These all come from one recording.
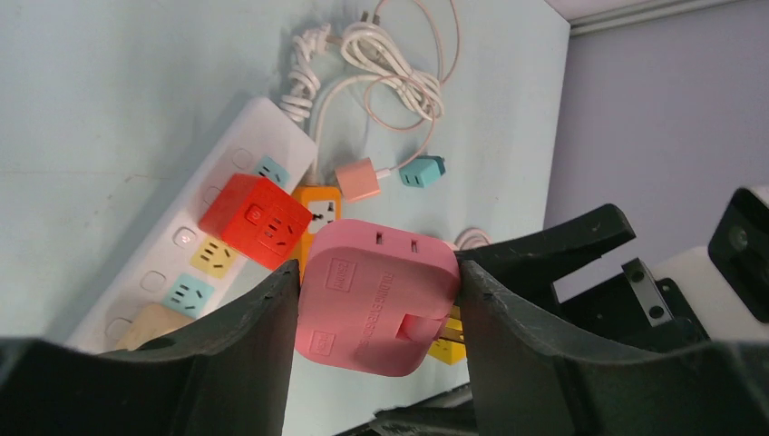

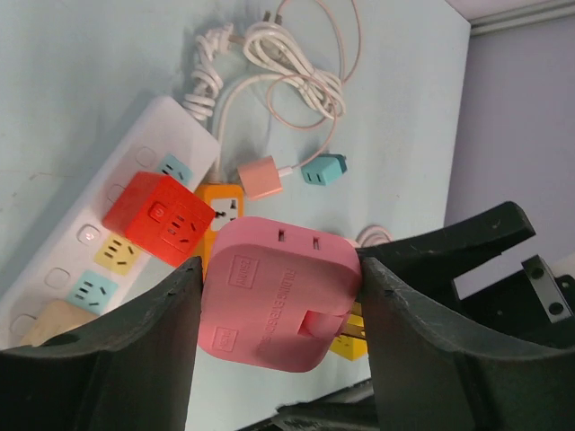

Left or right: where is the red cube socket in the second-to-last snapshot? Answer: left
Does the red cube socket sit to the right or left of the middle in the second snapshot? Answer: left
